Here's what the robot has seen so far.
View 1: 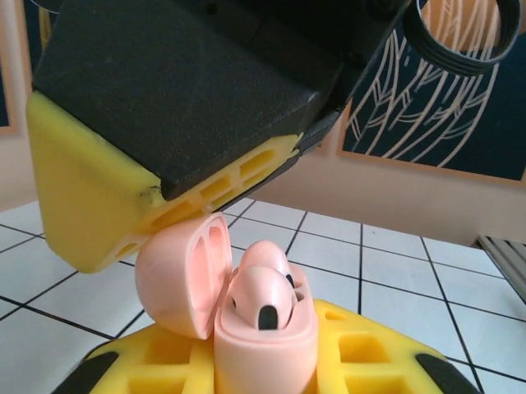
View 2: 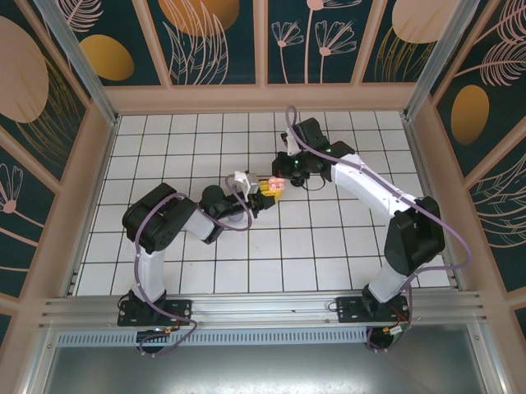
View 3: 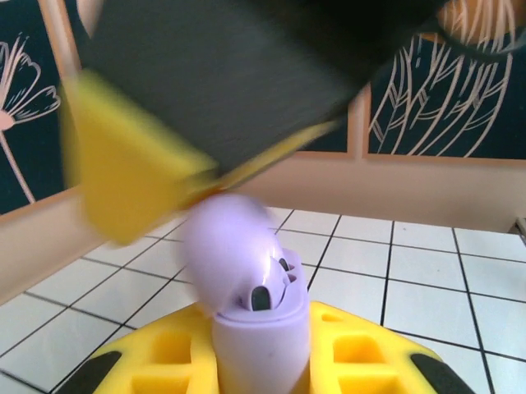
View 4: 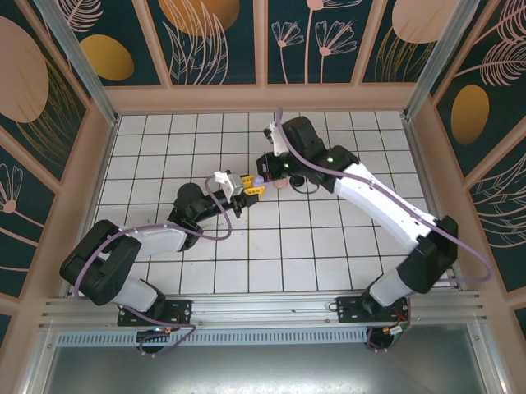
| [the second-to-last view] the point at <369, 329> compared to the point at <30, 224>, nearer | the point at <369, 329> |
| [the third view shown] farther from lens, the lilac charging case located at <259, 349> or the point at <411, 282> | the point at <411, 282> |
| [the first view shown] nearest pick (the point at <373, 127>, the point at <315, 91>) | the point at <315, 91> |
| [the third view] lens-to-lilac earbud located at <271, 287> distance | 6.2 centimeters |
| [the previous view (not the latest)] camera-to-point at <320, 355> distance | 6.4 centimeters |
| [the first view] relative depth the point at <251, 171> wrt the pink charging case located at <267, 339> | 2.6 centimeters |
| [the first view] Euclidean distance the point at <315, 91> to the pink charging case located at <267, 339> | 4.8 centimeters |
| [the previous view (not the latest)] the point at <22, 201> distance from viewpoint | 50.4 centimeters |
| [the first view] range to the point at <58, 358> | 24.9 centimeters |
